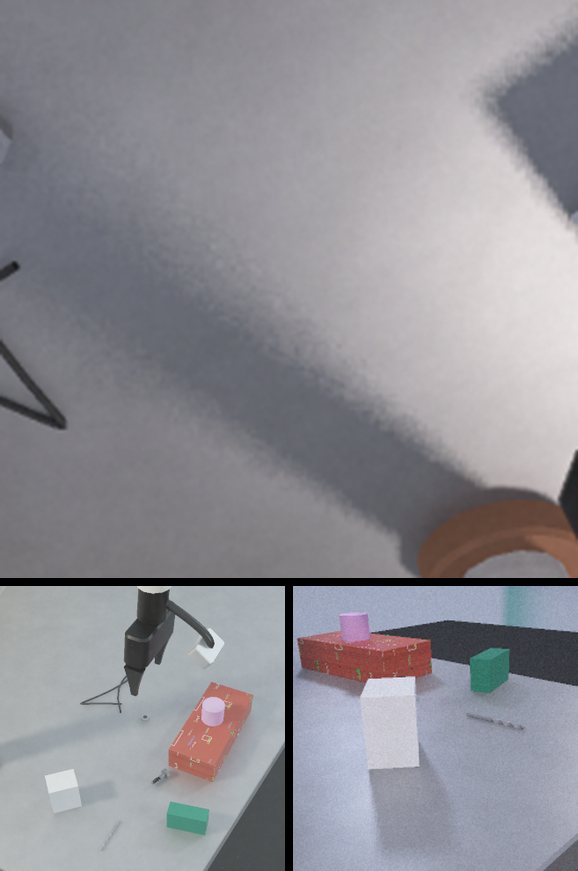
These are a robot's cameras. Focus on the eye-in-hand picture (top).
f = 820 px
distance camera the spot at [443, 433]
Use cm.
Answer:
41.4
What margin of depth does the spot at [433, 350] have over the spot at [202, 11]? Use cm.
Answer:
11.0
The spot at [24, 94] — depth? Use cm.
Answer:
27.5
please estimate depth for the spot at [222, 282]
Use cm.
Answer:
33.8
